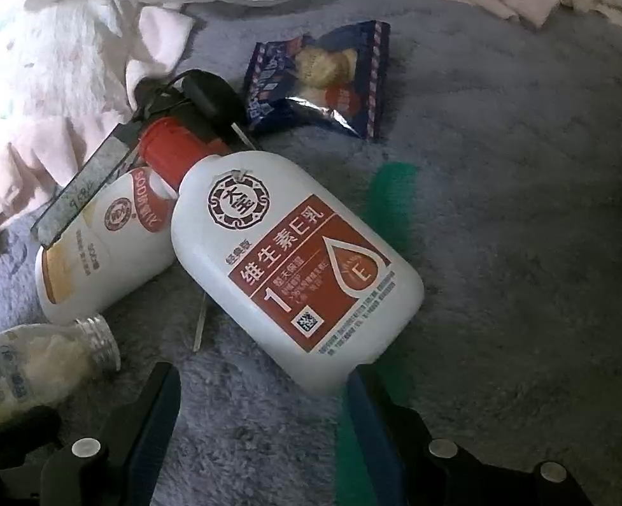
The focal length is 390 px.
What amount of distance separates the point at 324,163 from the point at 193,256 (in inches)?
3.42

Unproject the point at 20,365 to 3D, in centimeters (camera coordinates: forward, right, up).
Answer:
(12.7, -12.2, -4.7)

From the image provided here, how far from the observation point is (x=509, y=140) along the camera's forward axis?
0.185 metres

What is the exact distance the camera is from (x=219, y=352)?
0.160 m

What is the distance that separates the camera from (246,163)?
0.143 m

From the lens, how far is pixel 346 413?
143 millimetres

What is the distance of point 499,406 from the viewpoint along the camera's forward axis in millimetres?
135

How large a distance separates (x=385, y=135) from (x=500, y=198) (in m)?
0.066

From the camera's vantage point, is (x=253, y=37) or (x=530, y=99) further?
(x=253, y=37)

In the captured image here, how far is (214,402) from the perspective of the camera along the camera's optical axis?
0.151 m

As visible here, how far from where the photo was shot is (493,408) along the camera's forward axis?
0.135 metres

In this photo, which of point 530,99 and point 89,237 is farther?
point 530,99

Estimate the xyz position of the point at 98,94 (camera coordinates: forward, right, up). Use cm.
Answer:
(20.5, -12.9, 10.1)

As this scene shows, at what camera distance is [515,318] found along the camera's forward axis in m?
0.148

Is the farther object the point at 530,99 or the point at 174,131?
the point at 530,99

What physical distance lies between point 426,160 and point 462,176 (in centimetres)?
1.9

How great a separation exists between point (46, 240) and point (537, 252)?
24.4 centimetres

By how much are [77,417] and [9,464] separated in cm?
5.5

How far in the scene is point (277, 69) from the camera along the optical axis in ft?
0.661

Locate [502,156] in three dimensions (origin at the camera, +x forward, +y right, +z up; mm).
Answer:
(181, 99, 50)

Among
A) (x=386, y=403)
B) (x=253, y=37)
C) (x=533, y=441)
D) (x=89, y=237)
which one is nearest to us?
(x=386, y=403)

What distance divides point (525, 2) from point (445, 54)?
0.309ft

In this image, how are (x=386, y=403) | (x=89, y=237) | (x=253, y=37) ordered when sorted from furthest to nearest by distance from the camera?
(x=253, y=37) > (x=89, y=237) > (x=386, y=403)
